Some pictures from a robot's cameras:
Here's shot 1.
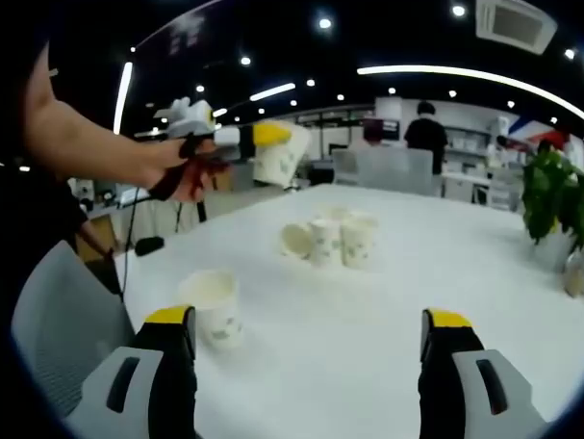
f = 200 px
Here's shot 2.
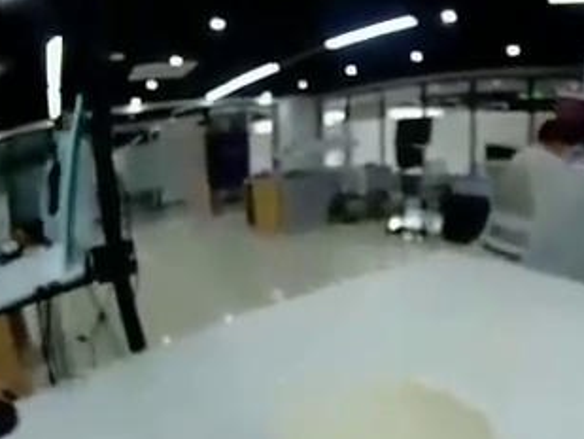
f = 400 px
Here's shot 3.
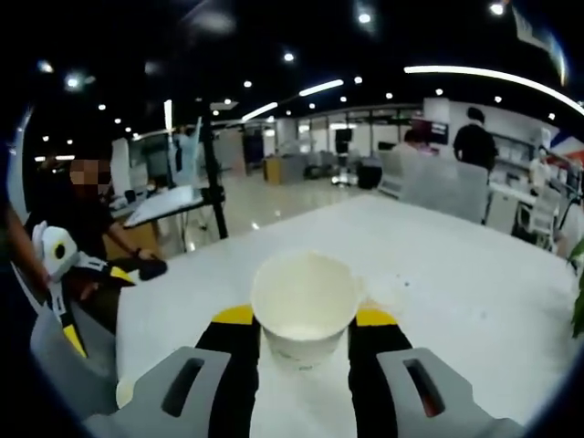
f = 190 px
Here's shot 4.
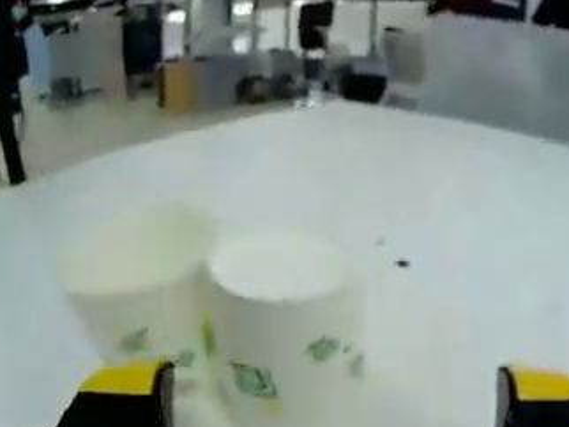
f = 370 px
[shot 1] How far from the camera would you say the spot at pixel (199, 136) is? 233 millimetres
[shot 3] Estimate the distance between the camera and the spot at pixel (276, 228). 677 millimetres
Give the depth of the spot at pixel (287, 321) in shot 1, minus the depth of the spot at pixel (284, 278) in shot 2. -3298 millimetres
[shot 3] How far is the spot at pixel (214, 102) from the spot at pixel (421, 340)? 5961 millimetres
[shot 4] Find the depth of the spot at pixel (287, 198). 381 millimetres
